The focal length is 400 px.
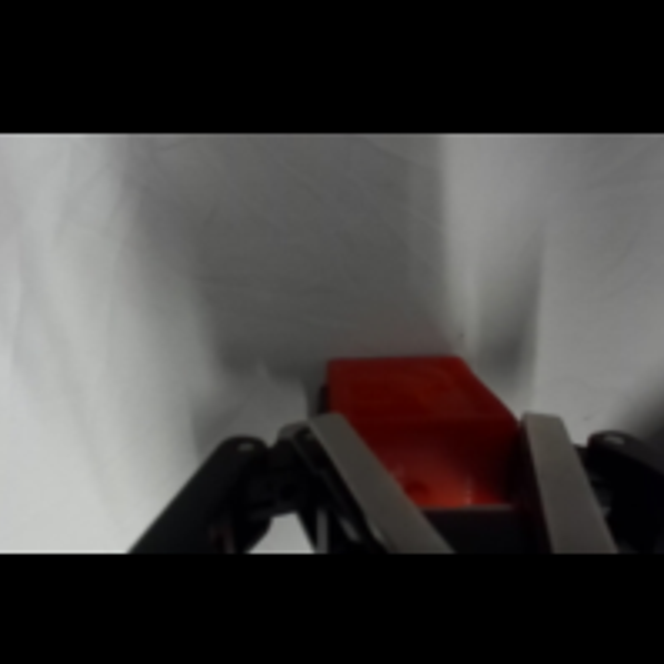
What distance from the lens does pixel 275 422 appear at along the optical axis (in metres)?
0.168

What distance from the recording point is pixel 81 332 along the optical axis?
15.3cm

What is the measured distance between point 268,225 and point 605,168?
0.409ft

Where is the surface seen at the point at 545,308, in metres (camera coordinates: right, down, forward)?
(0.085, -0.009, 0.164)

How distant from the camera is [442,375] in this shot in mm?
143

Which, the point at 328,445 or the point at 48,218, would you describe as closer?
the point at 328,445

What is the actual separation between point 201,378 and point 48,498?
90 millimetres

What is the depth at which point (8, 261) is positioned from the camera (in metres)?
0.145

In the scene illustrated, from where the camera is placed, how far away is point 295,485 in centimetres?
10.5

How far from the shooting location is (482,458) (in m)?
0.116

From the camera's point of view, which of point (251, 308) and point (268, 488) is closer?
point (268, 488)

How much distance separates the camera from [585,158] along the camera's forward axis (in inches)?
5.98

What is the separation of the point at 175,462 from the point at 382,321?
10.6cm

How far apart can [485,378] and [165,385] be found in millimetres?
132

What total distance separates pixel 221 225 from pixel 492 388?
0.127m

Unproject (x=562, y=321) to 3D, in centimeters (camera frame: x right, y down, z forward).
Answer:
(9.3, -0.4, 16.6)

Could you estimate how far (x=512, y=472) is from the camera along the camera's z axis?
0.115 meters

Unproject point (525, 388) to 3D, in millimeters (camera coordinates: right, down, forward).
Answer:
(82, 24, 173)

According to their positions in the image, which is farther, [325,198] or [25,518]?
[25,518]

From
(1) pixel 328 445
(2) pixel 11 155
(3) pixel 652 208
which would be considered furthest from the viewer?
(3) pixel 652 208

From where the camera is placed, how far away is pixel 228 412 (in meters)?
0.165

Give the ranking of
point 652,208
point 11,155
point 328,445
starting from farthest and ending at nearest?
point 652,208 > point 11,155 > point 328,445

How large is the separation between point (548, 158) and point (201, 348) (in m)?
0.147
